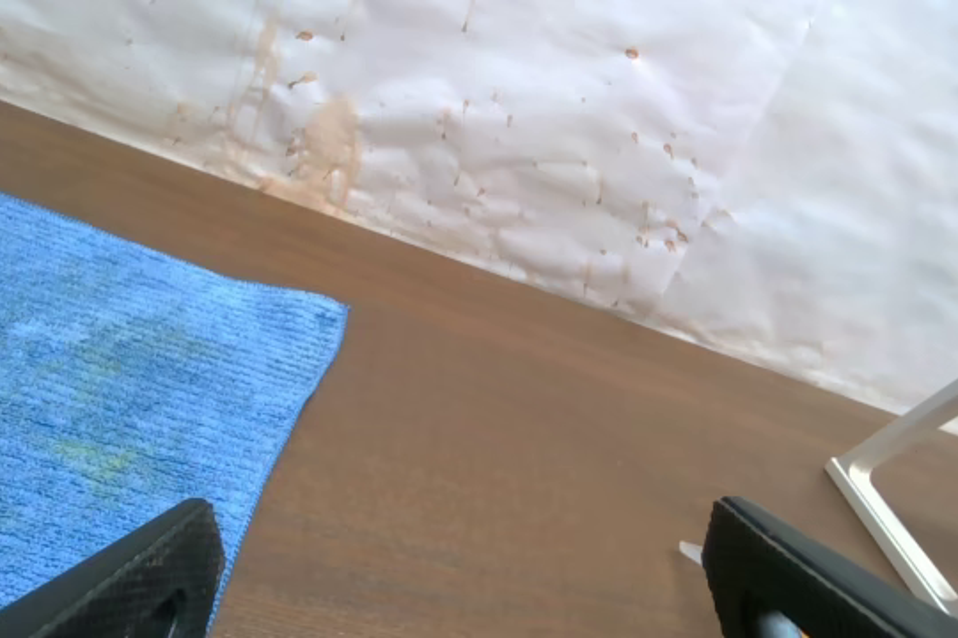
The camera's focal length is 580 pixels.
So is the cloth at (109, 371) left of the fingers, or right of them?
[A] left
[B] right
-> [A]
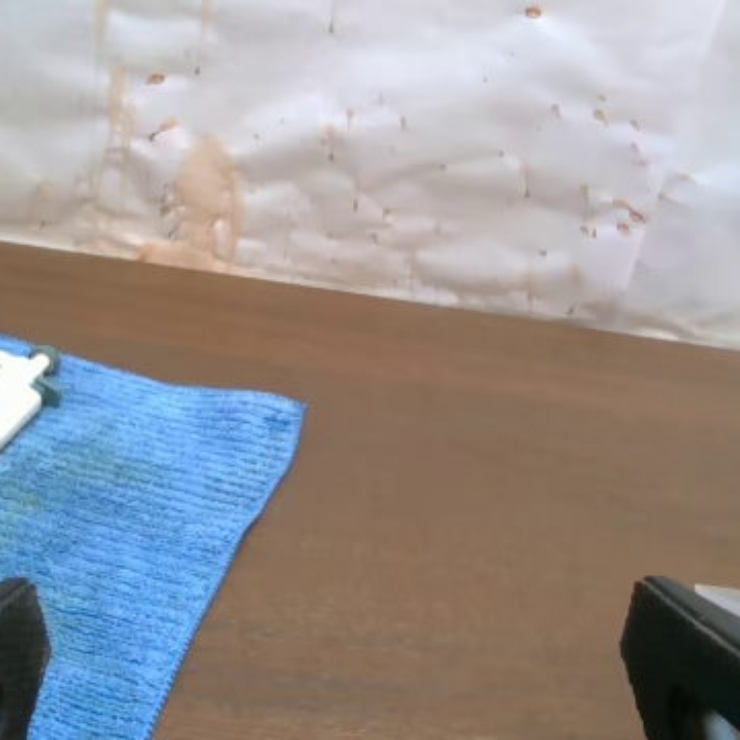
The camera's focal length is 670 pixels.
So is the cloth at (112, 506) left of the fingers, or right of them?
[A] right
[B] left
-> [B]
